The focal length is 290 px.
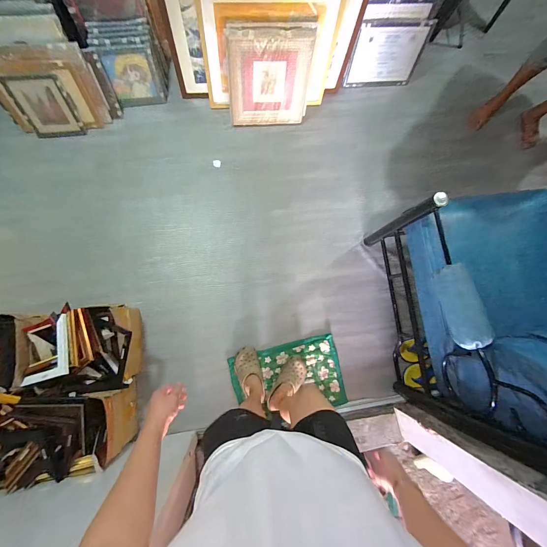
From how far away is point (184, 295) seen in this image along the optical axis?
1.35 m

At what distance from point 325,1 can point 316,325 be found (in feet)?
4.41

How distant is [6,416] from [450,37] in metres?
2.67

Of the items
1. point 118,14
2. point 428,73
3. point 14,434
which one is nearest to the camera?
point 14,434

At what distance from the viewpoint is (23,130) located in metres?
1.38

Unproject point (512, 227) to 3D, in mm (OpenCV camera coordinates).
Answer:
(884, -168, 1079)

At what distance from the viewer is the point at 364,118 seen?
149.1cm

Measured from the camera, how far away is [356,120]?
1.49 metres

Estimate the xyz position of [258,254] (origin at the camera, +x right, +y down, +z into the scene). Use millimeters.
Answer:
(-71, -95, 1435)

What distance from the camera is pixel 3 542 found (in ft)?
2.63

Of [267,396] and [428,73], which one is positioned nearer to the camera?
[267,396]

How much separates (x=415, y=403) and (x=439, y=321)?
0.46 meters

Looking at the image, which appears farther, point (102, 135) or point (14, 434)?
point (102, 135)

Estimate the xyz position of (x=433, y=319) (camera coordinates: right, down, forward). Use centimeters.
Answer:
(61.5, 17.5, 112.5)

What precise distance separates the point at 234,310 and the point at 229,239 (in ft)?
1.12

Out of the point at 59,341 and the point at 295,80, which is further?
the point at 295,80

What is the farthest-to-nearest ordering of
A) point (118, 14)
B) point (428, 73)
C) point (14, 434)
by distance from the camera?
1. point (428, 73)
2. point (118, 14)
3. point (14, 434)

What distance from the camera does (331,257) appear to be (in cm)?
141.7

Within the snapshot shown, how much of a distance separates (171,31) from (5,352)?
1389 mm

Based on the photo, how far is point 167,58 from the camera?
1.46 meters

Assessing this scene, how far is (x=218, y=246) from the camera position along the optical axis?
140.5 centimetres

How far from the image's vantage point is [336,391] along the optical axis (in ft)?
4.46

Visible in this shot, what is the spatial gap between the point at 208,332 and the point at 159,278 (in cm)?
33.3
